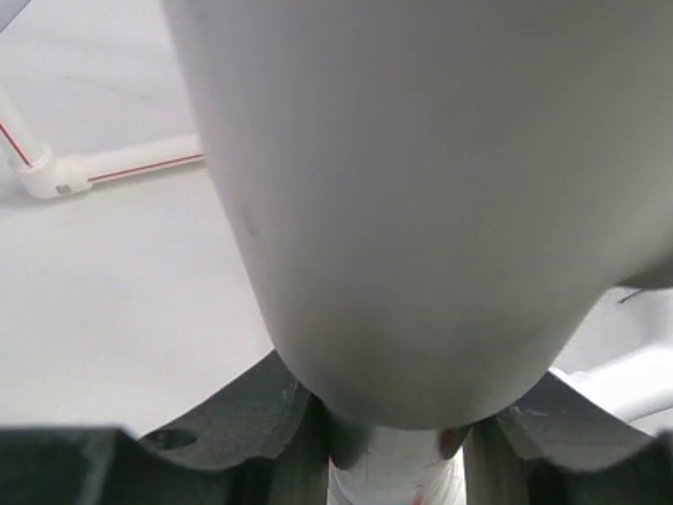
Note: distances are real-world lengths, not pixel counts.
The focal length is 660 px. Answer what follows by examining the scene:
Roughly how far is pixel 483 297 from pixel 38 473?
41mm

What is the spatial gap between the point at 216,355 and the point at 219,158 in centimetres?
46.1

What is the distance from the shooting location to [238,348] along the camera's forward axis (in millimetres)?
513

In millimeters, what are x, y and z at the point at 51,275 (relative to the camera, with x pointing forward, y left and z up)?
(555, 225, -18)

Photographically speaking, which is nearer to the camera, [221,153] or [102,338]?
[221,153]

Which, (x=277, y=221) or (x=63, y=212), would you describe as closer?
(x=277, y=221)

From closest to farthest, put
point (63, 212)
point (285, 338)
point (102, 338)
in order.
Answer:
1. point (285, 338)
2. point (102, 338)
3. point (63, 212)

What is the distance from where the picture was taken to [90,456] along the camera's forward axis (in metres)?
0.040

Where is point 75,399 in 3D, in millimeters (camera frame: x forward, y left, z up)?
(499, 185, -105)

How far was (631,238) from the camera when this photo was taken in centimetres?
6.1

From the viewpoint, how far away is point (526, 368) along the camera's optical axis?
81mm

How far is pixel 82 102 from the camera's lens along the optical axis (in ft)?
2.152

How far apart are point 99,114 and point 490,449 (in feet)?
2.061

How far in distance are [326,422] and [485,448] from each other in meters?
0.027

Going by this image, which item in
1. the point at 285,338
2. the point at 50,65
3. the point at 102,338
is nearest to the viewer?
the point at 285,338

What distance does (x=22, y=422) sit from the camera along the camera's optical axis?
0.492 meters

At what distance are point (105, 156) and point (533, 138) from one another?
1.918ft

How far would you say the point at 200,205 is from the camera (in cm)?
58.6

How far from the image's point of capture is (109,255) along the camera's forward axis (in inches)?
22.18

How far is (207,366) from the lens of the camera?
507mm

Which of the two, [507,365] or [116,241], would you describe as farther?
[116,241]

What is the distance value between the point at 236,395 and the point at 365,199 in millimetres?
48

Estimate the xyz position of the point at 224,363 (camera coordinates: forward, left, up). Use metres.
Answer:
(0.508, 0.082, -0.082)
